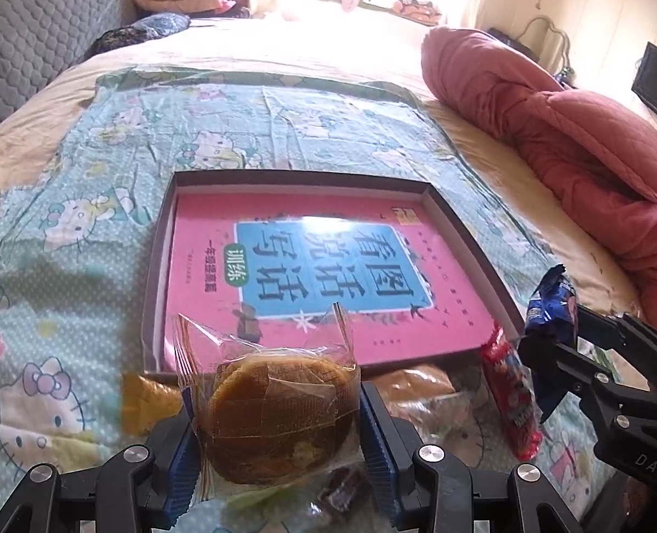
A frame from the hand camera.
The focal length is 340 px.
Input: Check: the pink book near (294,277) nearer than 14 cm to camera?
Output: no
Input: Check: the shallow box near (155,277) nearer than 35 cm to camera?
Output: yes
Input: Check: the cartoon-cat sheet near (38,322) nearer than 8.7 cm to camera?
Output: no
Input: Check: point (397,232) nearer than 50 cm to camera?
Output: yes
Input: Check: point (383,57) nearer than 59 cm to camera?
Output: no
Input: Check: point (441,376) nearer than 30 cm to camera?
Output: yes
